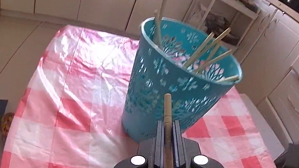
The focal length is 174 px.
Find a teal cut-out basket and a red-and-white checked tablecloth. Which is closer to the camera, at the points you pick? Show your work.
Teal cut-out basket: pixel (180, 82), depth ≈ 15.9 cm
Red-and-white checked tablecloth: pixel (59, 124), depth ≈ 21.1 cm
Comparison: 15.9 < 21.1
Answer: teal cut-out basket
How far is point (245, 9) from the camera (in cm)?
91.2
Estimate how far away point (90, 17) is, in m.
1.08
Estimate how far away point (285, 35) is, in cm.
77.7
